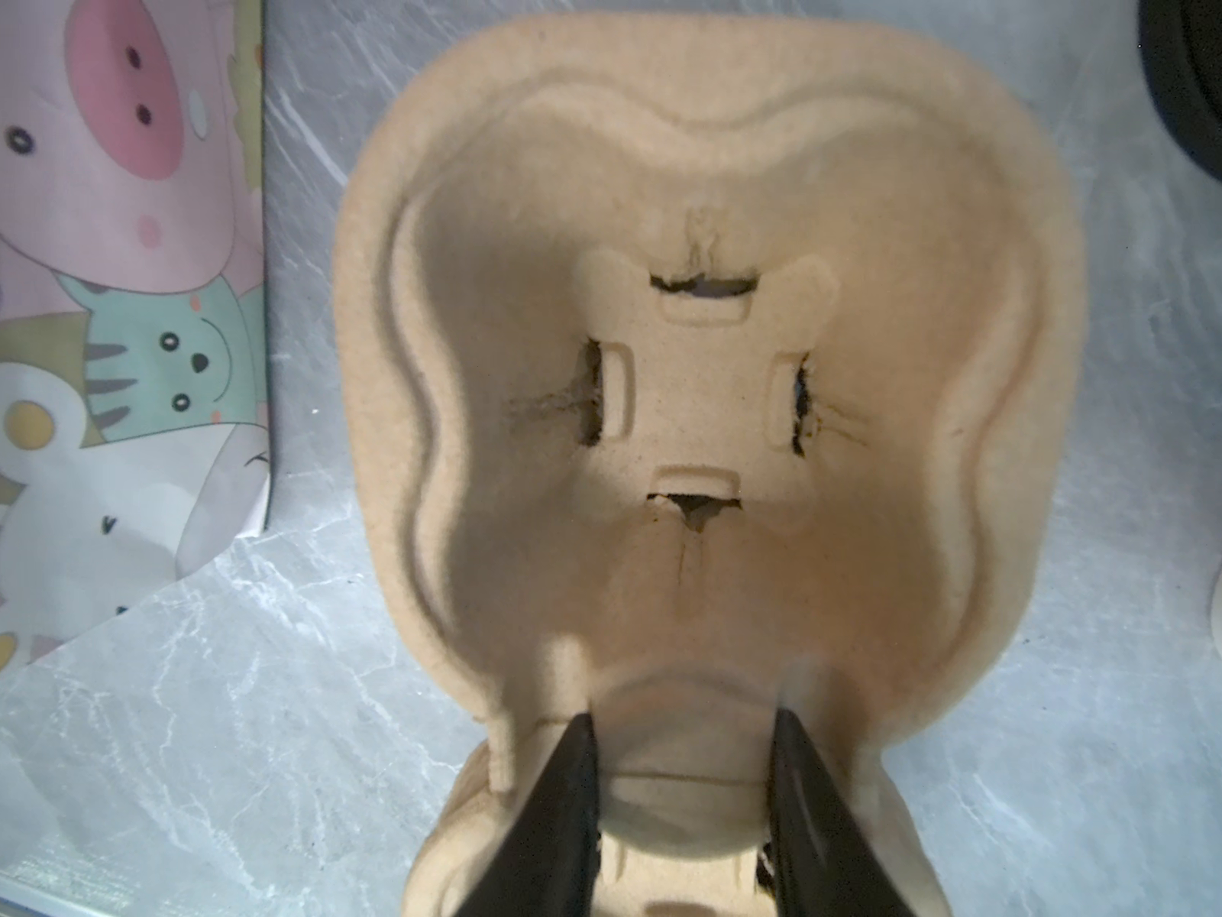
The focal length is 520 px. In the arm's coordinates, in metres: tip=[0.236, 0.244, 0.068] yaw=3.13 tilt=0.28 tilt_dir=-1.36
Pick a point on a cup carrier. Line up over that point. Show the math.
Cup carrier: at (706, 398)
Where the gripper would land: (679, 738)
Offset right in the image ~ 0.004 m
Offset up in the image ~ 0.055 m
Image right, in the arm's axes = (cos(yaw), sin(yaw)) = (cos(3.13), sin(3.13)) = (-1.000, 0.012)
Image up, in the arm's axes = (-sin(yaw), cos(yaw)) = (-0.012, -1.000)
Move = offset right * image right + offset up * image up = 0.004 * (-1.000, 0.012) + 0.055 * (-0.012, -1.000) = (-0.005, -0.055) m
Target = tip + move = (0.236, 0.244) + (-0.005, -0.055) = (0.231, 0.189) m
Length of the move = sqrt((-0.005)**2 + (-0.055)**2) = 0.055 m
Already lined up (within 0.02 m)? 0.055 >= 0.02, so no
